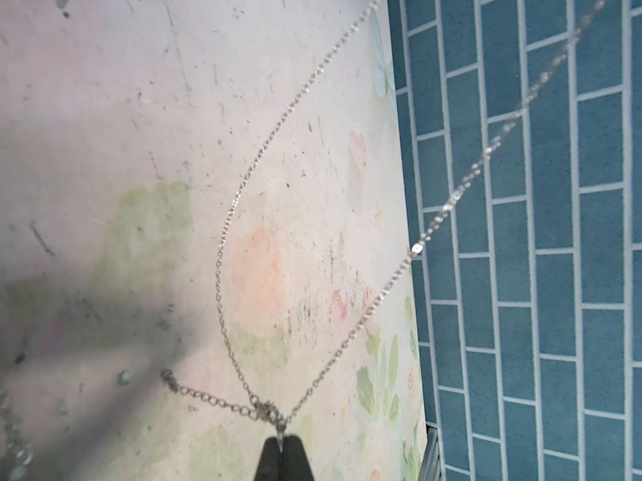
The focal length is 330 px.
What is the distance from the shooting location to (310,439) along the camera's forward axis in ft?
0.615

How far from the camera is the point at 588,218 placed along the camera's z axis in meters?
0.404

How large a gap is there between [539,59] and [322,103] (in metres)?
0.308

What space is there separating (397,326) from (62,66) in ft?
1.122

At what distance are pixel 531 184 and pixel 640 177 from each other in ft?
0.289

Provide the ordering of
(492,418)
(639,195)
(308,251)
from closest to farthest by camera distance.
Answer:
(308,251)
(639,195)
(492,418)

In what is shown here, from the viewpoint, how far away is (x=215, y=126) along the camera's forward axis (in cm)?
13.3

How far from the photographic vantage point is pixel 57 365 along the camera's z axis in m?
0.076

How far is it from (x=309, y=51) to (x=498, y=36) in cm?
30.2

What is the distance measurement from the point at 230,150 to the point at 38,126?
0.235 ft

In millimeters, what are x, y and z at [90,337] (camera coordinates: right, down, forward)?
(-64, 25, 84)

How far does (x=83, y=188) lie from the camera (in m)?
0.085

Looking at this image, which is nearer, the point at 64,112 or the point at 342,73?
the point at 64,112

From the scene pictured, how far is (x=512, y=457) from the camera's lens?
0.479 metres

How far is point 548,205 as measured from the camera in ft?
1.367

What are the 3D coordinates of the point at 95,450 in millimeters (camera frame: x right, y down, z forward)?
(-63, 54, 83)

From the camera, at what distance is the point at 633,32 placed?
0.369 metres

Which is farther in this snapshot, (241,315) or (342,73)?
(342,73)

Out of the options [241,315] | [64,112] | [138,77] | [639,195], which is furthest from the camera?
[639,195]

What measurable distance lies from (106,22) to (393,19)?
0.438 meters

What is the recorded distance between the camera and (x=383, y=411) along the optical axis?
0.309 meters

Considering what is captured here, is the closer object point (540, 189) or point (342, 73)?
point (342, 73)

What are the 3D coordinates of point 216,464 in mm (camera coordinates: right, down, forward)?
(-41, 82, 122)
